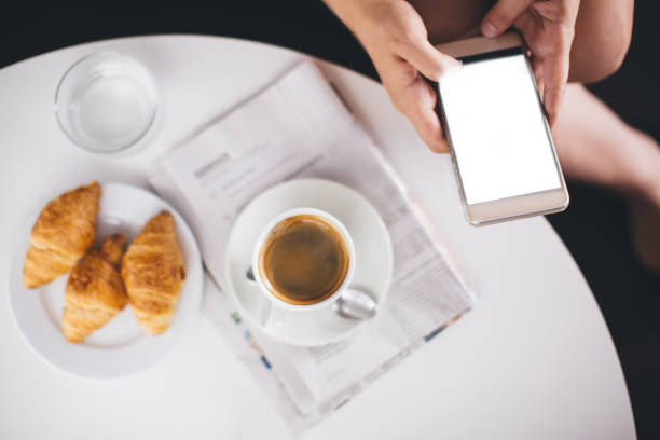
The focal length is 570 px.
length the croissant located at (154, 273) please
I need it in centimetres. Number only.
Answer:
10.2
need distance the folded newspaper located at (331, 154) to the croissant located at (154, 273)
I need it in centimetres. Number only.
Answer:
18.8
Determine whether the white coffee cup is wider than 5cm. Write 1 for yes and 0 for no.
Answer:
1
Between the drinking glass and the smartphone, which is nearer the lens?
Answer:
smartphone
What's the grasp width for the croissant located at (154, 273)? I need it in centimetres. Number only.
Answer:
5.4
Tell me the actual length of the smartphone. I need it in centimetres. Number only.
Answer:
14.5
Width of the smartphone please. I need it in centimetres. Number only.
Answer:
7.7
How far apart, point to point, are the smartphone located at (499, 132) and the white coffee cup located at (264, 279)? I need it in centimetres. Number only.
Answer:
22.8
